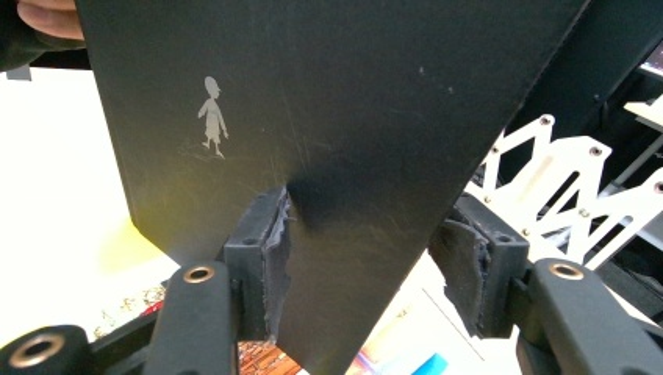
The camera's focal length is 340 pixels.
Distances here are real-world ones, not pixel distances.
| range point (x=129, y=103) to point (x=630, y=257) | 89.7 inches |
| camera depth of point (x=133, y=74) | 5.5 inches |
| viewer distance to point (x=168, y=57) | 4.5 inches |
